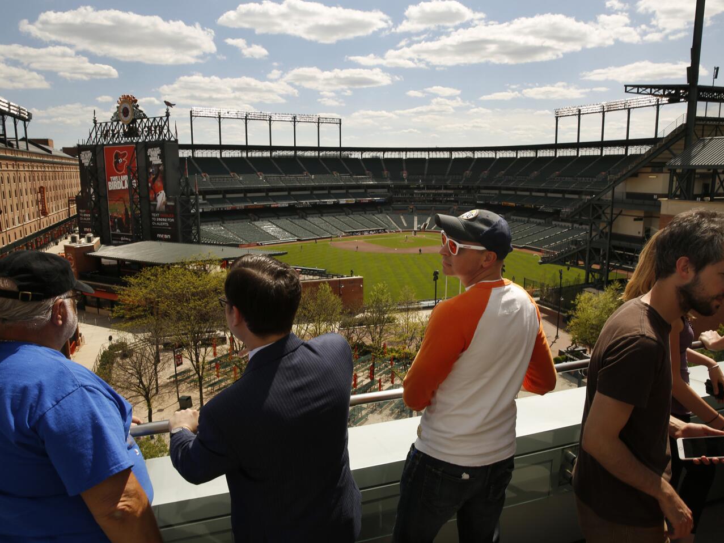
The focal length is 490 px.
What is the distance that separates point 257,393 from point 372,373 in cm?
1936

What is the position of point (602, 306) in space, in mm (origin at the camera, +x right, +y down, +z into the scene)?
(11451, 1661, 23293)

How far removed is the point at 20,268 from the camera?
201cm

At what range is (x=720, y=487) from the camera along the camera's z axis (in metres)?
4.07

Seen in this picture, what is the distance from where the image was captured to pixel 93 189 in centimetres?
4220

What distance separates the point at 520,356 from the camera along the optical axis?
264 cm

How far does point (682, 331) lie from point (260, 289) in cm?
290

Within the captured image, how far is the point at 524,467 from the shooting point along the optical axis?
10.9ft

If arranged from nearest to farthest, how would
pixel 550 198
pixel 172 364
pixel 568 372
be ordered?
1. pixel 568 372
2. pixel 172 364
3. pixel 550 198

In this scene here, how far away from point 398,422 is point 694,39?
3585cm

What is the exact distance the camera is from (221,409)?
1.91m

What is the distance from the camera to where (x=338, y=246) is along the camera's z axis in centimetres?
5719

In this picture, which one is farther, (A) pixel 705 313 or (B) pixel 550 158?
(B) pixel 550 158

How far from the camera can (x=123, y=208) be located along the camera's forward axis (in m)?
41.0

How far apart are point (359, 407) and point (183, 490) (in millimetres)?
1231

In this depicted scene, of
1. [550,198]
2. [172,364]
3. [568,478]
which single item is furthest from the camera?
[550,198]

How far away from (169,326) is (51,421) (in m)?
24.7

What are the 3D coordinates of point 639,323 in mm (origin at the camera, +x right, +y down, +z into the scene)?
(1302, 244, 2297)

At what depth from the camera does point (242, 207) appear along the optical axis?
70404 millimetres

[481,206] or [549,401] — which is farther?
[481,206]

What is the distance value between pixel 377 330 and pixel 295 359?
81.8 feet

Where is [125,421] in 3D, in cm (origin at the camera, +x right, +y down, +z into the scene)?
(-106, 68, 220)

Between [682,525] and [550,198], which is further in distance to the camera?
[550,198]
